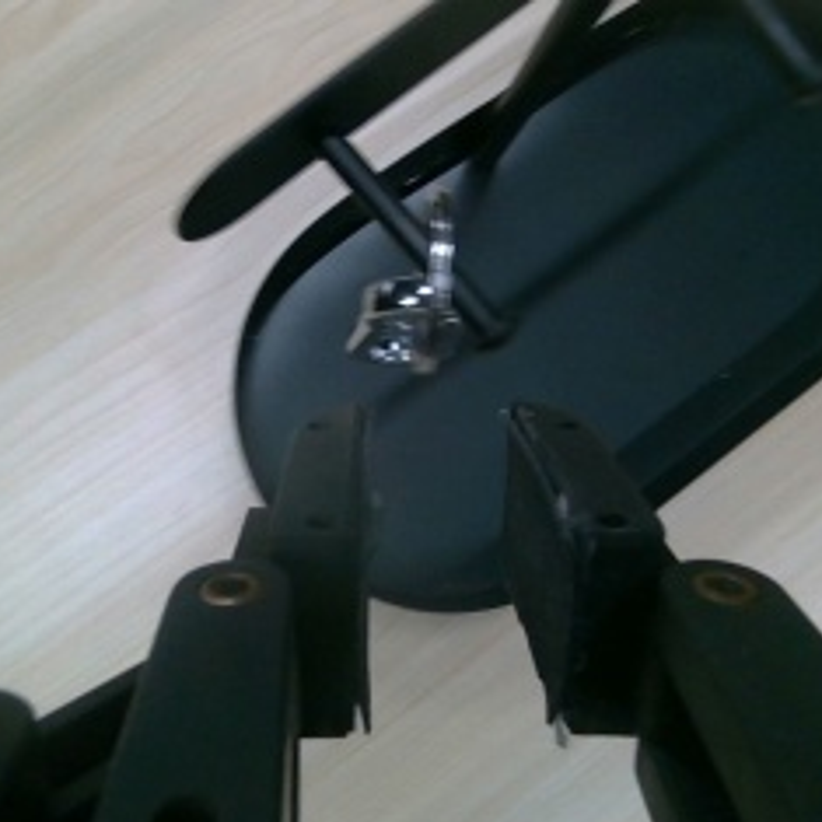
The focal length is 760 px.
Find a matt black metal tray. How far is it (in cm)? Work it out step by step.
Pixel: (701, 218)
Endpoints: (474, 115), (712, 464)
Apparent size = sqrt((712 - 474)**2 + (464 - 115)**2) = 422 px
Actual size ~ 16.0 cm
Distance = focal length * actual size / apparent size = 760 * 16.0 / 422 = 28.8 cm
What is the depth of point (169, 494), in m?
0.283
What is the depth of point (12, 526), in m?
0.279
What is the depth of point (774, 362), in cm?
30.2
